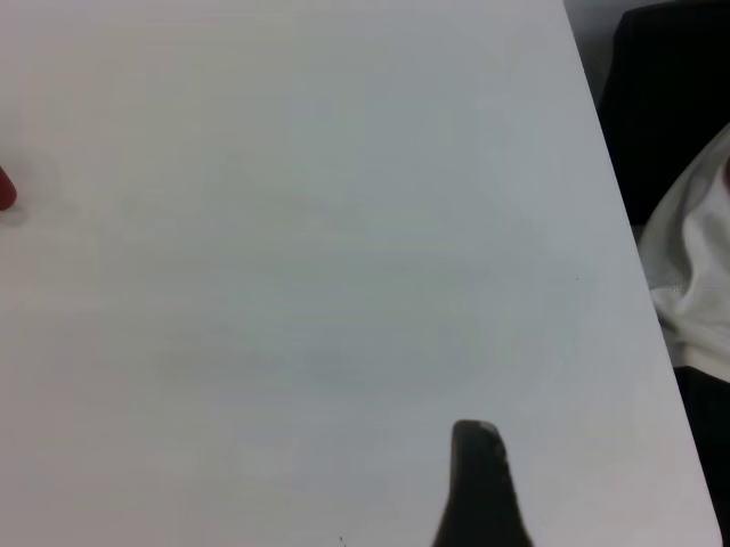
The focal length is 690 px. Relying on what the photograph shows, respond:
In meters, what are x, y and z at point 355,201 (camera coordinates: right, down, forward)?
(-0.003, -0.064, 0.569)

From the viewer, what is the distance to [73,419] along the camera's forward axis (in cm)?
46.2

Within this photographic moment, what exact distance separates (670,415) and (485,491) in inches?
17.68

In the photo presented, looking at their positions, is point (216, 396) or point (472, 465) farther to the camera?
point (216, 396)

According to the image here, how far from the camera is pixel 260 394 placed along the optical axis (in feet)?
1.576

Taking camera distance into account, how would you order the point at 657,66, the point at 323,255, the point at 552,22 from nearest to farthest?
the point at 323,255 < the point at 552,22 < the point at 657,66

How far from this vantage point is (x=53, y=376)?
1.562 ft

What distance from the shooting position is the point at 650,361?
51.6 cm

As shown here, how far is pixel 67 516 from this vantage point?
0.432m

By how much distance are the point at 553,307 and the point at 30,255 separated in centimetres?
39.6

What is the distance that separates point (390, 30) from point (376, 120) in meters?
0.117

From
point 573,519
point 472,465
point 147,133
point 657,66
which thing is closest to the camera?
point 472,465

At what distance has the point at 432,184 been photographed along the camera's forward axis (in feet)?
1.915

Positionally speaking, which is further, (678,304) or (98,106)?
(678,304)

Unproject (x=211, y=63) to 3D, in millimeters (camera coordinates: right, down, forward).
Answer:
(-134, -197, 634)

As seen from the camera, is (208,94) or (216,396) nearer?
(216,396)

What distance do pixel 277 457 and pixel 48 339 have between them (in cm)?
18.3

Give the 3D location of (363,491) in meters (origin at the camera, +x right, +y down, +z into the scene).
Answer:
(0.003, 0.139, 0.453)

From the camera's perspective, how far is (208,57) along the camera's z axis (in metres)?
0.637

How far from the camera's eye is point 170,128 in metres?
0.592

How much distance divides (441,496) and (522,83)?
391 mm

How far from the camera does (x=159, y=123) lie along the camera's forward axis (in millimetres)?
593

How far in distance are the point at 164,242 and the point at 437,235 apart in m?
0.214
